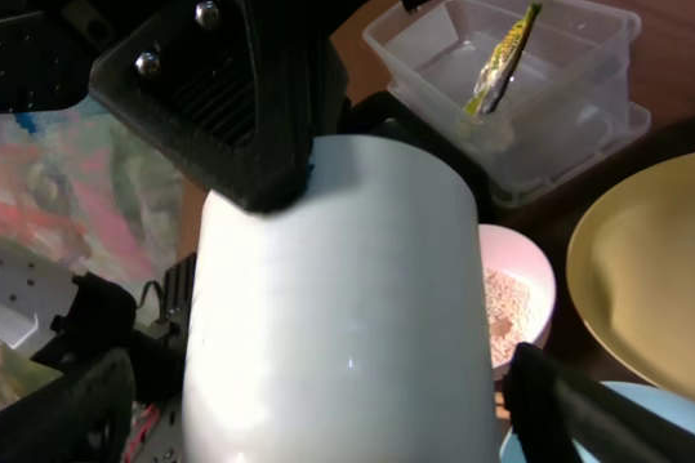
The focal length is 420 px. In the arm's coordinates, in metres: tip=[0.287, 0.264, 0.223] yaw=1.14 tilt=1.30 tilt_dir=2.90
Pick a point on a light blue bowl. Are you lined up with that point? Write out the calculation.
Light blue bowl: pixel (690, 415)
Spot straight below the gripper: (311, 382)
Offset right in the picture ≈ 0.089 m
Offset up in the picture ≈ 0.038 m (measured parallel to the ground, though from here the point appears below the landing spot)
Picture right, in the arm's axes = (cos(yaw), sin(yaw)) = (cos(1.14), sin(1.14)) = (0.418, 0.909)
Picture up, in the arm's axes = (-sin(yaw), cos(yaw)) = (-0.909, 0.418)
Move = offset right × picture right + offset up × picture up = 0.089 × (0.418, 0.909) + 0.038 × (-0.909, 0.418) = (0.003, 0.097) m
Goal = tip + move = (0.287, 0.264) + (0.003, 0.097) = (0.290, 0.361) m
Distance to move = √(0.003² + 0.097²) = 0.097 m
Lined up (within 0.02 m)? 0.097 ≥ 0.02, so no
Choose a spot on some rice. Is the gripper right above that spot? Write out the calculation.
Rice: pixel (506, 289)
Spot straight below the gripper: (311, 382)
Offset right in the picture ≈ 0.035 m
Offset up in the picture ≈ 0.155 m
Picture right, in the arm's axes = (cos(yaw), sin(yaw)) = (cos(1.14), sin(1.14)) = (0.418, 0.909)
Picture up, in the arm's axes = (-sin(yaw), cos(yaw)) = (-0.909, 0.418)
Move = offset right × picture right + offset up × picture up = 0.035 × (0.418, 0.909) + 0.155 × (-0.909, 0.418) = (-0.126, 0.097) m
Goal = tip + move = (0.287, 0.264) + (-0.126, 0.097) = (0.161, 0.361) m
Distance to move = √((-0.126)² + 0.097²) = 0.159 m
Lined up (within 0.02 m)? 0.159 ≥ 0.02, so no
